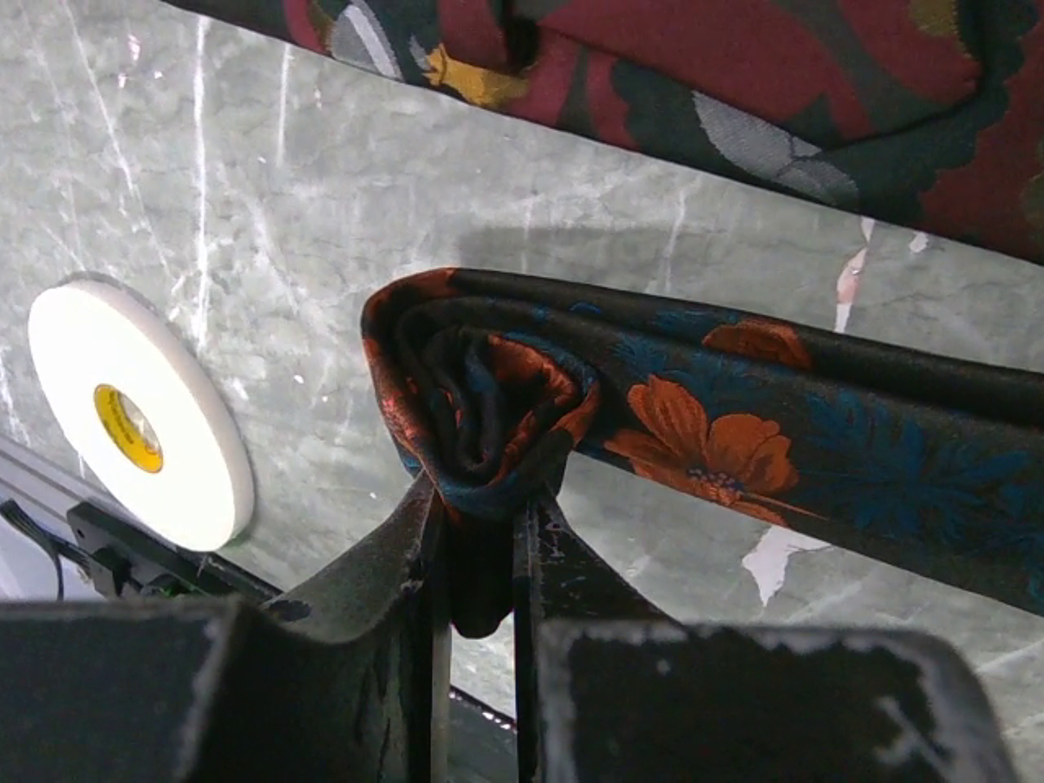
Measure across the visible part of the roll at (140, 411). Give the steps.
Real size ~ 11.9 cm
Edges: (45, 290), (237, 534)
Size in the image = sqrt((237 - 45)**2 + (534 - 290)**2) = 310 px
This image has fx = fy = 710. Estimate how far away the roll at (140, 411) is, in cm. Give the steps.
Depth = focal length * real size / size in the image = 710 * 11.9 / 310 = 27.3 cm
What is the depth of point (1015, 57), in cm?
9.5
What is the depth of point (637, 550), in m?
0.18
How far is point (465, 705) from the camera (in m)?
0.26
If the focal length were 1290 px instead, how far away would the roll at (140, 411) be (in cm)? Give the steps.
Depth = focal length * real size / size in the image = 1290 * 11.9 / 310 = 49.5 cm
